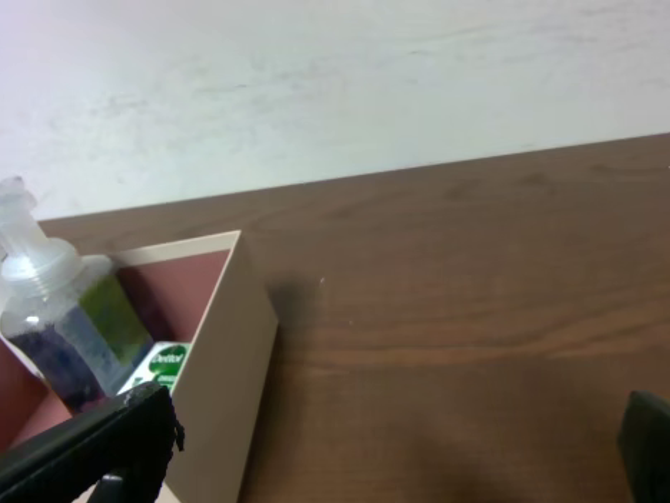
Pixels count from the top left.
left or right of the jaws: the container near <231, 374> left
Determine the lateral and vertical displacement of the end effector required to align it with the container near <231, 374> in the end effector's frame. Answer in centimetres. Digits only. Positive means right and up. [-10.1, -11.7]
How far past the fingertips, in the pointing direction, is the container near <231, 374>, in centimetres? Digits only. 16.0
